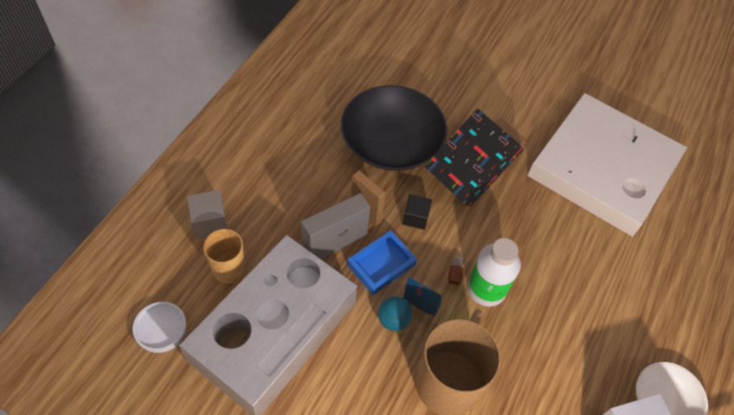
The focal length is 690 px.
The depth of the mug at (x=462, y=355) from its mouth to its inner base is 0.094 meters.
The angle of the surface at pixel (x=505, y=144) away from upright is 56 deg.
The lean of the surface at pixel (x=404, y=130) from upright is 89 deg.
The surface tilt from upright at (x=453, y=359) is 90 deg.
